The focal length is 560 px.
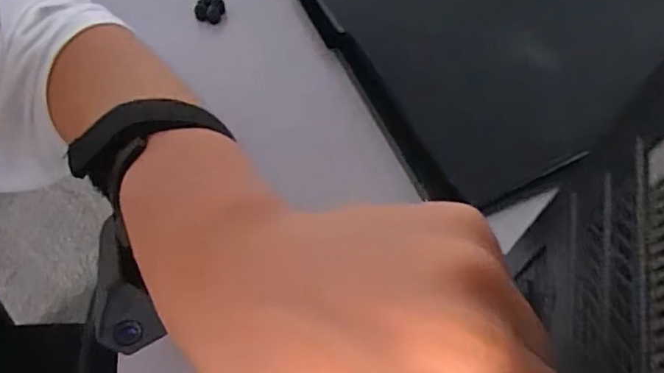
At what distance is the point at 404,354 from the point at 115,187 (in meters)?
0.14

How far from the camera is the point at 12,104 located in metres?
0.28

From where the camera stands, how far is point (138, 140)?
0.670 ft

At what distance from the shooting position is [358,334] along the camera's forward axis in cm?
11.9

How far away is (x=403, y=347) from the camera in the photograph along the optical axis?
112mm

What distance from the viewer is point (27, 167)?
32.1 cm

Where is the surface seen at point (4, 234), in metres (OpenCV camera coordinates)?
(-0.690, 0.102, 1.144)

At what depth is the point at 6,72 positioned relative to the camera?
10.63 inches

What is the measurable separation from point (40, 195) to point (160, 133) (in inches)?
43.29

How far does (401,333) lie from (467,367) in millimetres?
14

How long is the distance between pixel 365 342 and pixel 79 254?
3.665 feet

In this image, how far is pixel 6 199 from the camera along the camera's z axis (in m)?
1.18

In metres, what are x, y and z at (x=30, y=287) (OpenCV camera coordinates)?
(-0.601, 0.202, 1.085)

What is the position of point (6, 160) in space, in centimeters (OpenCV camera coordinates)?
(-18.4, -1.5, 30.9)

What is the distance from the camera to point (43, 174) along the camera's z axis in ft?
1.10

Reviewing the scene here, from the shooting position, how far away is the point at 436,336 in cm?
11.1

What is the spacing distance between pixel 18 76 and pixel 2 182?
0.09 meters
